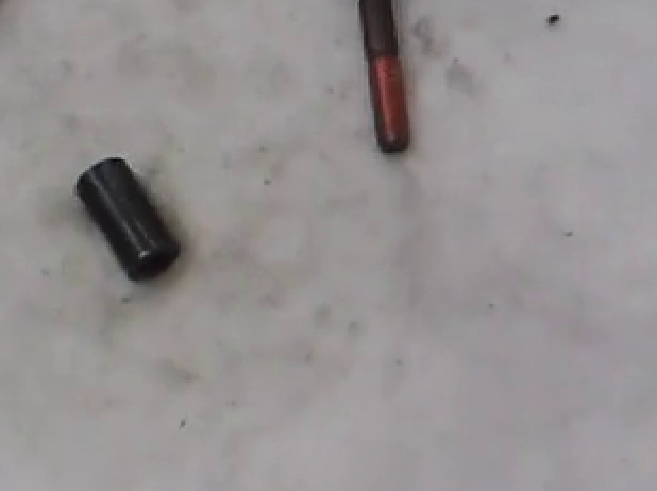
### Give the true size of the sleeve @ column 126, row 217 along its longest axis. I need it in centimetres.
Approximately 3.8 cm

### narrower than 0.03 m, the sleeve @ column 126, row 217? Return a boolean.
True

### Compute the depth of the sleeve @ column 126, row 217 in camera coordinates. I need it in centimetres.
Approximately 30.2 cm

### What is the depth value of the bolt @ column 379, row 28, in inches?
Approximately 12.2 in

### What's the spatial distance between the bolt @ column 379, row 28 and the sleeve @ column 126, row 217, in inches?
Approximately 3.7 in

